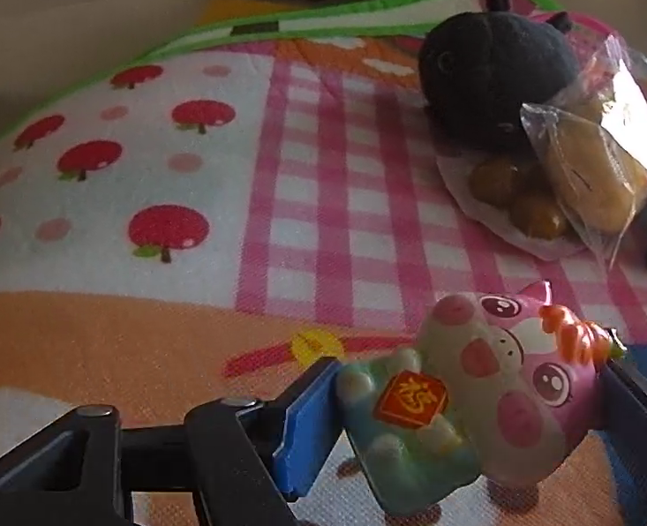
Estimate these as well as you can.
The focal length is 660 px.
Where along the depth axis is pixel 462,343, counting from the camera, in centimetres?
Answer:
13.2 centimetres or so.
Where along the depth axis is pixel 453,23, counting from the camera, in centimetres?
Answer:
31.2 centimetres or so.
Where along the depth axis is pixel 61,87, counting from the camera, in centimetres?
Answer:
51.4 centimetres or so.
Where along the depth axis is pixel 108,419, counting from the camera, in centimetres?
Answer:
9.7 centimetres or so.
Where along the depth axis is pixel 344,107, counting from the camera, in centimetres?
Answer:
34.3 centimetres or so.
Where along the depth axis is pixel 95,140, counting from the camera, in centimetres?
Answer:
29.0 centimetres or so.
